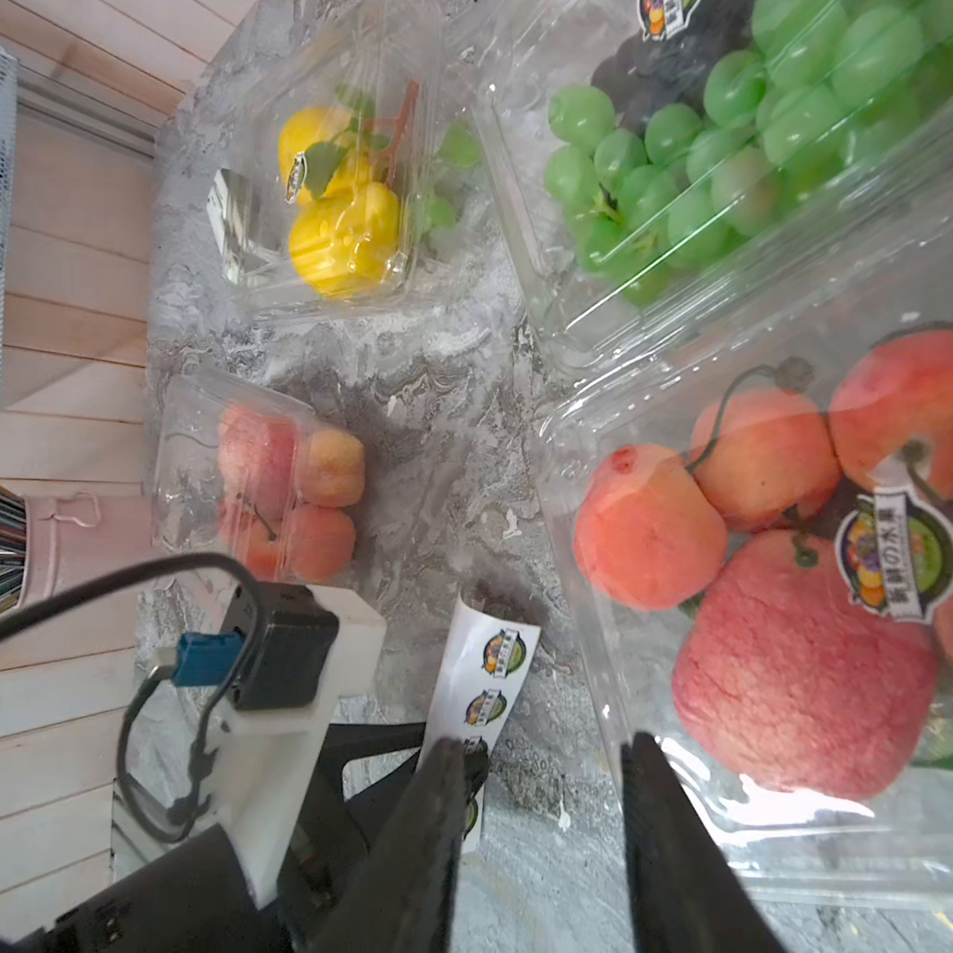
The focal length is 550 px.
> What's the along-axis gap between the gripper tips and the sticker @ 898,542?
28mm
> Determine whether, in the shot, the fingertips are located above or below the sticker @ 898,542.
below
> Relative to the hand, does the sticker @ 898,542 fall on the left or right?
right
